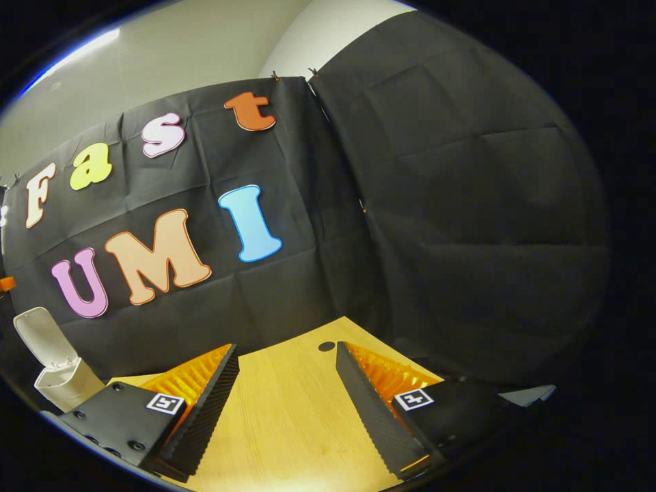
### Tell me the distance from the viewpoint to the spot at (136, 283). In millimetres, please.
628

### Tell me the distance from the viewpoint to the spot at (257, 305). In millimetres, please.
843

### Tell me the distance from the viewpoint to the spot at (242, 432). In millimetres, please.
336

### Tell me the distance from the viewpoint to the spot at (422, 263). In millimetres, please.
915

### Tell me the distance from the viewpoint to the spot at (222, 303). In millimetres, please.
787

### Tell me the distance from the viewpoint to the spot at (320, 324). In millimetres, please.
961

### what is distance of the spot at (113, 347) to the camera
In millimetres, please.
510

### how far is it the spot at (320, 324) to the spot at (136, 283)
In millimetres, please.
822

